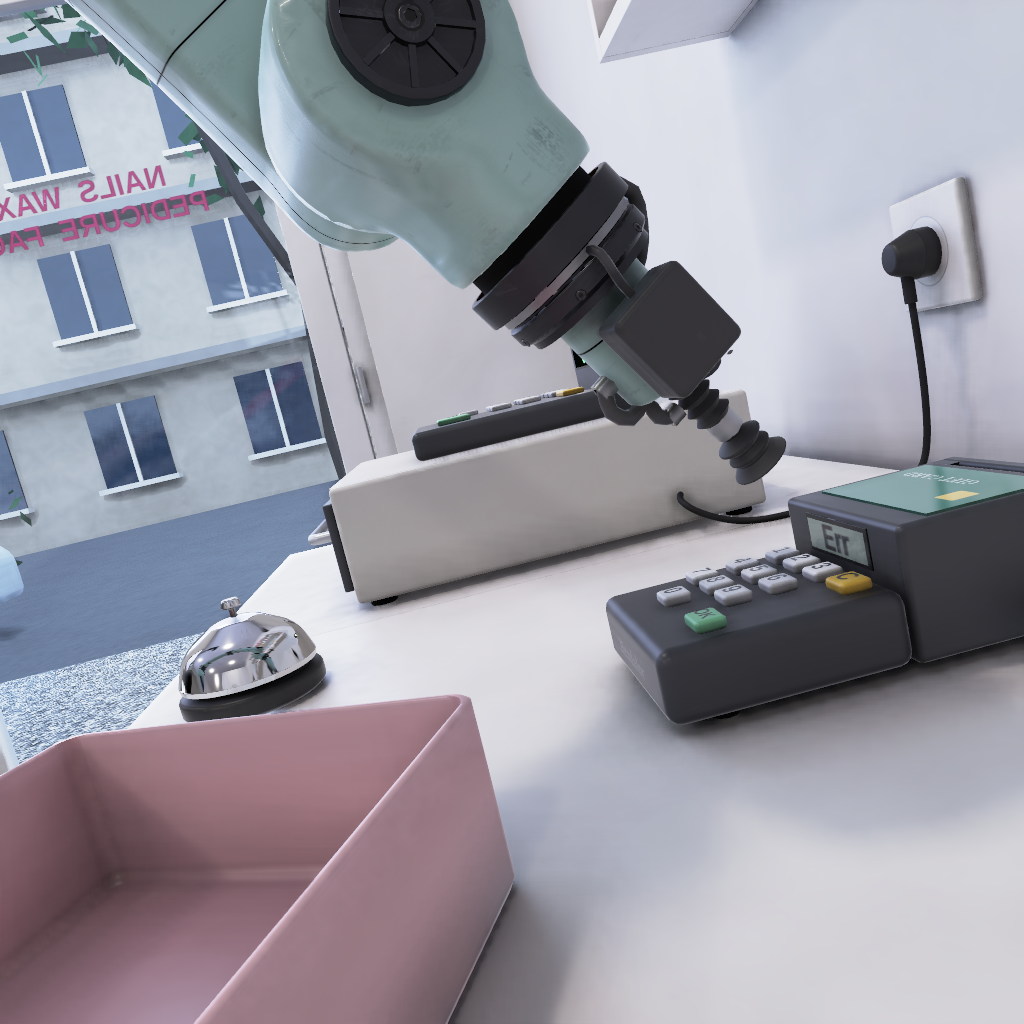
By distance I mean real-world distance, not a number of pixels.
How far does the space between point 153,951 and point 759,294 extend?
2.870 ft

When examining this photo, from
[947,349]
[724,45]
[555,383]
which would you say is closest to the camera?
[947,349]

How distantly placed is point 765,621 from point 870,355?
0.51 metres

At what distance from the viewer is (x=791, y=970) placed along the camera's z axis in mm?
191

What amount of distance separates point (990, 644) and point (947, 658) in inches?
0.64

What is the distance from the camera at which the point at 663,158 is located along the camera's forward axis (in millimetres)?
1135

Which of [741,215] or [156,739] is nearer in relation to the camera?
[156,739]

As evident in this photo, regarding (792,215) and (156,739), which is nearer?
(156,739)

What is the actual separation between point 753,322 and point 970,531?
705mm

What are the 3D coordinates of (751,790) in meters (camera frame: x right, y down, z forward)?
(0.078, 0.090, 0.270)

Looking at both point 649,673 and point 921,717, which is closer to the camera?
point 921,717

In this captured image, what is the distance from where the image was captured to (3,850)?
265 mm

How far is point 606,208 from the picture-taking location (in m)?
0.28

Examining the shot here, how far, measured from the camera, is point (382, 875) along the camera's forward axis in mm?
181

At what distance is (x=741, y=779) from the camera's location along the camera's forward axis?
10.94 inches

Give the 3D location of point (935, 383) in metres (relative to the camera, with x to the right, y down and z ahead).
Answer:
(0.334, -0.101, 0.658)

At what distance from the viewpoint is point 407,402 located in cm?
196.2

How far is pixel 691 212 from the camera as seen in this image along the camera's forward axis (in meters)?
1.08

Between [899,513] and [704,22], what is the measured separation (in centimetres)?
66.8

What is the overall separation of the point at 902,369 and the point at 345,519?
0.48 m

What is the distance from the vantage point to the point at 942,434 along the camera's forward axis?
2.181 feet

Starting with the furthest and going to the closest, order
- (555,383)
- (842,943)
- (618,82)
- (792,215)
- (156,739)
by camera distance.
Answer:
(555,383) → (618,82) → (792,215) → (156,739) → (842,943)

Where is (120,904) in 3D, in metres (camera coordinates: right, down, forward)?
(-0.134, 0.134, 0.284)
